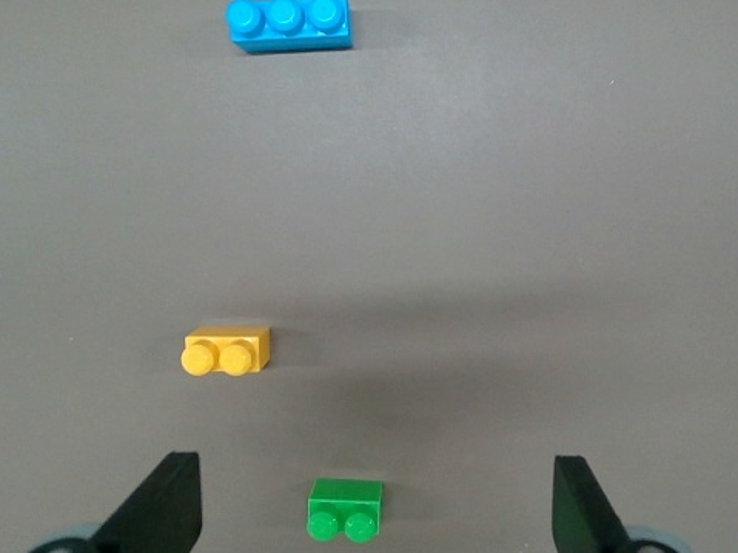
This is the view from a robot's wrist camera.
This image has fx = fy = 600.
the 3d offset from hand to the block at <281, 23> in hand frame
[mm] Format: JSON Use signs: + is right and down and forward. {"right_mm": -96, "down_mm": -205, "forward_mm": 315}
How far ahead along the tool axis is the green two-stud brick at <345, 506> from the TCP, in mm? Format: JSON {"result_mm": 336}
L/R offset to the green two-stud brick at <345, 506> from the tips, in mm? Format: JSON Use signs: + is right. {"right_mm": -53}
